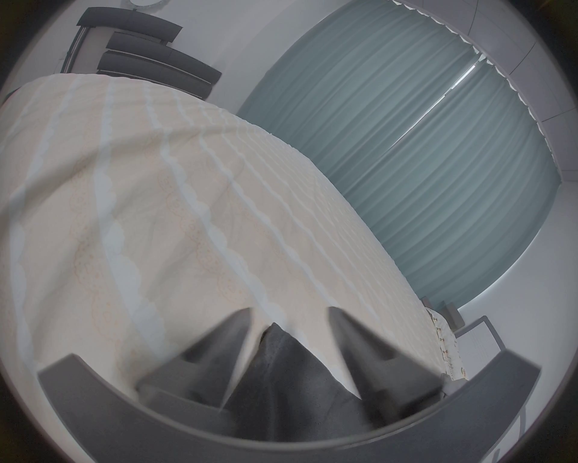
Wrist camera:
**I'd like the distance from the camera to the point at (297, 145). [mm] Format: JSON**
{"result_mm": 1424}

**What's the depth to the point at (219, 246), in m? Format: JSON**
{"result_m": 0.124}

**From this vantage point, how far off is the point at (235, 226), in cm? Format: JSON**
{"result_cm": 15.2}

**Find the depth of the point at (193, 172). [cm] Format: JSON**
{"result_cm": 15.4}

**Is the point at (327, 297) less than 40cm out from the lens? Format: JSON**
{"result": true}

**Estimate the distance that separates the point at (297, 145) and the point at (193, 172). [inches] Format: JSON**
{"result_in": 59.3}

